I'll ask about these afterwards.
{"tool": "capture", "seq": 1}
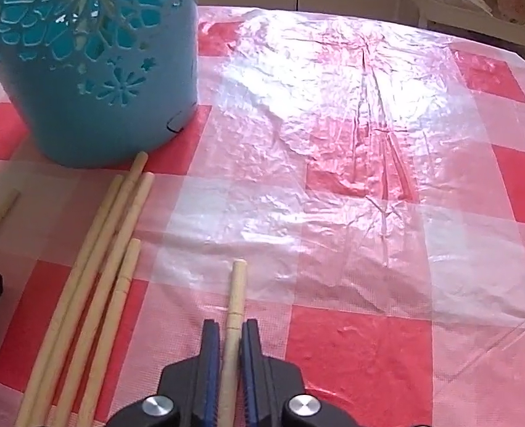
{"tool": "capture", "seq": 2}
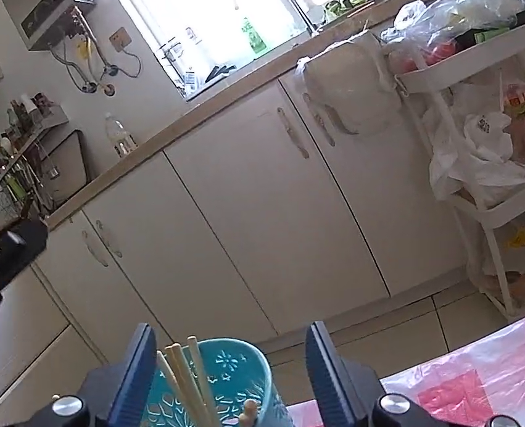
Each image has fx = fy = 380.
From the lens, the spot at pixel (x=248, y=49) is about 1419 millimetres away.
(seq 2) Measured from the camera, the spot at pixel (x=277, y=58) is 863 millimetres away.
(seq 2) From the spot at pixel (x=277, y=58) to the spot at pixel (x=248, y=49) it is 630 millimetres.
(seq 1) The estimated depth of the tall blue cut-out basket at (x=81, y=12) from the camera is 111 millimetres.
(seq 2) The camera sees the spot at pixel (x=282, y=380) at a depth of 1051 millimetres.
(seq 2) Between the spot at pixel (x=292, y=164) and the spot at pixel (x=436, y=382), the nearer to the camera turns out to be the spot at pixel (x=436, y=382).
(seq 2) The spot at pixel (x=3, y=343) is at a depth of 998 millimetres.
